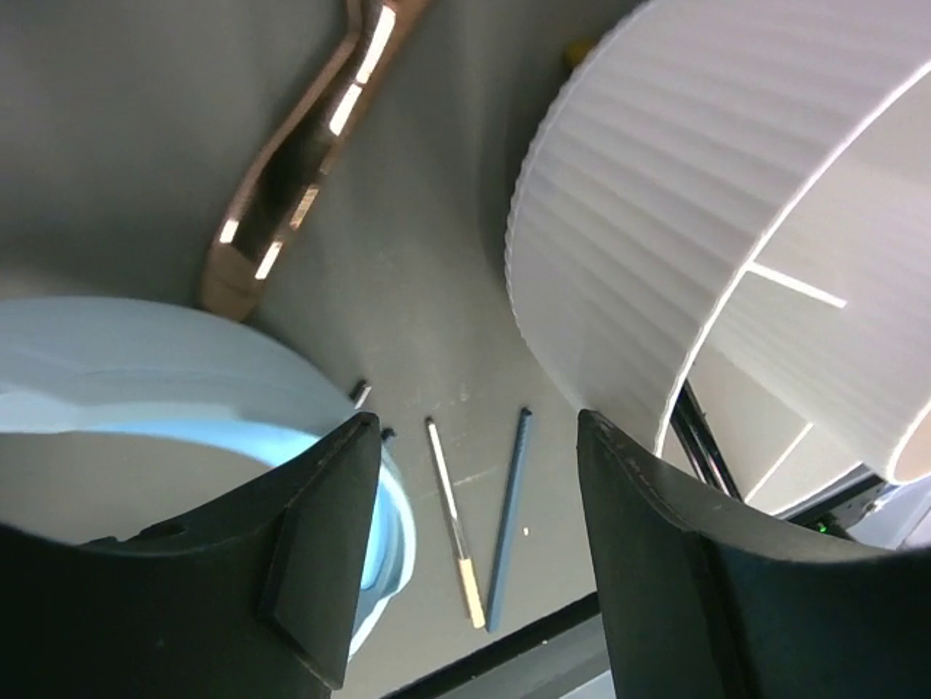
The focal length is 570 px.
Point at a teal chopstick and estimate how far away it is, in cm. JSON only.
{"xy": [509, 510], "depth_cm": 28.9}
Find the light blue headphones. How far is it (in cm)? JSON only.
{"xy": [146, 379], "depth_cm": 11.4}
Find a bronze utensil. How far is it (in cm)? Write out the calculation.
Pixel: (298, 160)
Endpoints: (273, 130), (330, 162)
Span in pixels = sqrt((330 - 273)^2 + (162 - 130)^2) = 65 px
True span ≈ 1.6 cm
Depth = focal length * true span / span in pixels = 570 * 1.6 / 65 = 14.0 cm
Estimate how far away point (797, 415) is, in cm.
19.5
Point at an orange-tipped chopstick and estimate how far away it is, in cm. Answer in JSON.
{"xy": [454, 524], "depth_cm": 27.7}
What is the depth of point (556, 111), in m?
0.145
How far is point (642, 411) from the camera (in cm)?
12.1
